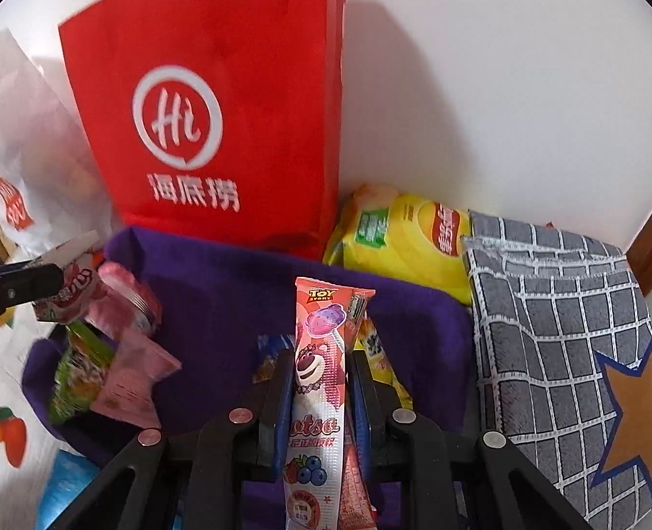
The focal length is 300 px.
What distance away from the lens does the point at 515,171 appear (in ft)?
0.885

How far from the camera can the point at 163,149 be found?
7.83 inches

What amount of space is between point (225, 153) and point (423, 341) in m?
0.201

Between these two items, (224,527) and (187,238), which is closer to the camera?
(224,527)

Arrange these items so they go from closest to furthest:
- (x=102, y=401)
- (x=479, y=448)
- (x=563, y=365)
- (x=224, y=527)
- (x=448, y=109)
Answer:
(x=224, y=527)
(x=479, y=448)
(x=102, y=401)
(x=563, y=365)
(x=448, y=109)

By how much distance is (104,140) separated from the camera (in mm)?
196

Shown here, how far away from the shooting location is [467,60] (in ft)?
0.664

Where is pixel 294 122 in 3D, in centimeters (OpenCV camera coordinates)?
(-1.8, -8.6, 16.7)

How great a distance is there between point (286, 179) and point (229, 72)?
0.278 feet

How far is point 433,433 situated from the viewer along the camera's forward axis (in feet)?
0.217

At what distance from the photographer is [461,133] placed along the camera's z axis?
25.7cm

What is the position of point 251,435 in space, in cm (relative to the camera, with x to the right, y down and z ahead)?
(-2.0, 4.6, 7.0)

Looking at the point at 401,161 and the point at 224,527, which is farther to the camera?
the point at 401,161

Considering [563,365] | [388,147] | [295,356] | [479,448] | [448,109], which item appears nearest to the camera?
[479,448]

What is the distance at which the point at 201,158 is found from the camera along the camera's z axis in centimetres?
20.0

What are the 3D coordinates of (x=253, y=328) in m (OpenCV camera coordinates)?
(-0.059, 0.051, 0.235)

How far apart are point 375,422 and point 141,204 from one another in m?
0.284

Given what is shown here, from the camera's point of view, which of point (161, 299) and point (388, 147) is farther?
point (388, 147)

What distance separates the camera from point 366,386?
0.089m

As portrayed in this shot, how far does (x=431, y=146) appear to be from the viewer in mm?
275

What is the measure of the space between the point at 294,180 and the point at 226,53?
0.099 meters

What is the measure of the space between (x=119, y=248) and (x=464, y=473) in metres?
0.324

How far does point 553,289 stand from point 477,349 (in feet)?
0.357
